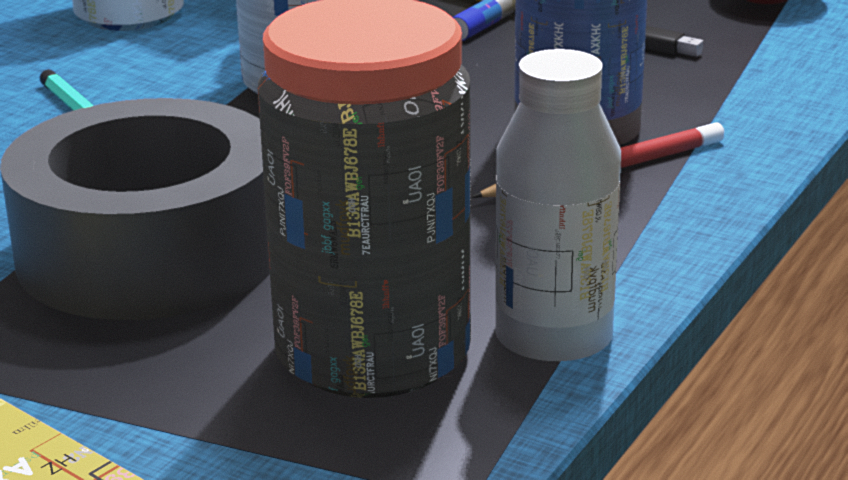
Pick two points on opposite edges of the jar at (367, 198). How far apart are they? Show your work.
Physical span ≈ 7.3 cm
Edge pixels: (265, 199), (469, 198)
Apparent span = √((469 - 265)² + (199 - 198)²) = 204 px
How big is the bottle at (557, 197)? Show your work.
Physical span ≈ 11.8 cm
Edge pixels: (556, 360), (559, 50)
Apparent span = √((559 - 556)² + (360 - 50)²) = 310 px
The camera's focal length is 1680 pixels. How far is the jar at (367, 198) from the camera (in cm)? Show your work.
Depth = focal length × physical span / apparent span = 1680 × 7.3 / 204 = 60.1 cm
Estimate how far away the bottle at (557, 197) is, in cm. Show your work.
Depth = focal length × physical span / apparent span = 1680 × 11.8 / 310 = 63.9 cm
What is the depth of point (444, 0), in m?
1.00
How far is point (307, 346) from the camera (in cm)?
61.4
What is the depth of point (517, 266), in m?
0.63
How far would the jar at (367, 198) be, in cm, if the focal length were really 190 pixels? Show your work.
Depth = focal length × physical span / apparent span = 190 × 7.3 / 204 = 6.8 cm
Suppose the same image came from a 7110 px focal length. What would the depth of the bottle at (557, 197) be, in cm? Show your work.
Depth = focal length × physical span / apparent span = 7110 × 11.8 / 310 = 270.6 cm
